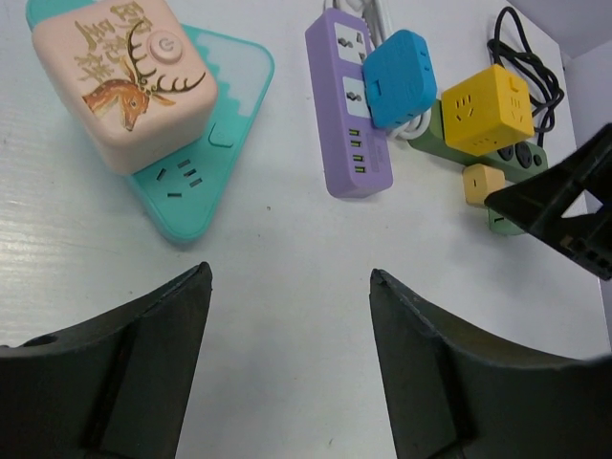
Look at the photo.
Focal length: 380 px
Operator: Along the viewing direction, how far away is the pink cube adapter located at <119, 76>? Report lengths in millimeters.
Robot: I'd say 150 mm.
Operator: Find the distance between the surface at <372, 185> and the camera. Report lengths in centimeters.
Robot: Roughly 30.3 cm from the viewpoint.
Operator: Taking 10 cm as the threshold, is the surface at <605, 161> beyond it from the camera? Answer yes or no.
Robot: Yes
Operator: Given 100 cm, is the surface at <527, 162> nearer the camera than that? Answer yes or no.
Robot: Yes
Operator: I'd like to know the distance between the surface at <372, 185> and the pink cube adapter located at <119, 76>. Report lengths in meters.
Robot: Best guess: 0.203 m.
